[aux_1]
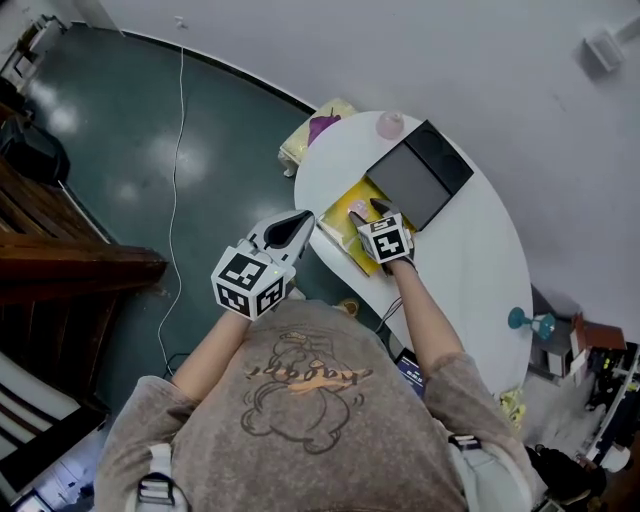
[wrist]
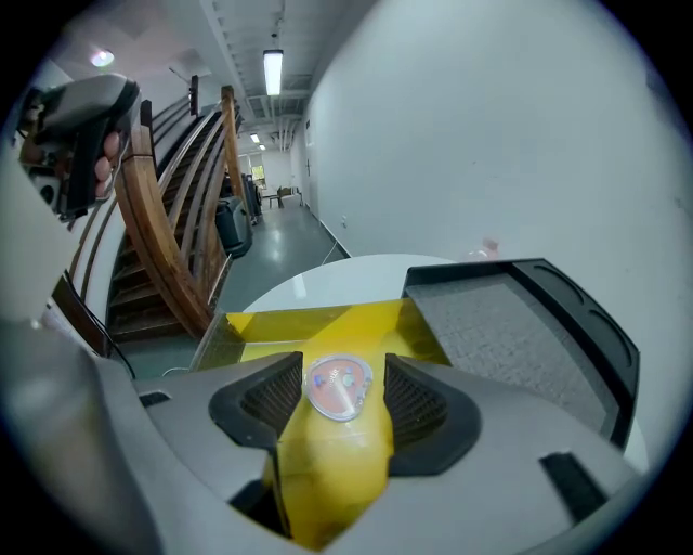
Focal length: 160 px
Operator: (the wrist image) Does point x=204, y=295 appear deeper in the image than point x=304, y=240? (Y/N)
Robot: N.
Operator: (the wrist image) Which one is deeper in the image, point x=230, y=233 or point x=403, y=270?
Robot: Point x=230, y=233.
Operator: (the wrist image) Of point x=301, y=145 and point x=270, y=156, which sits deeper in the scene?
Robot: Point x=270, y=156.
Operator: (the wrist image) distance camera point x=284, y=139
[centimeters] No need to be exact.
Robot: 334 cm.
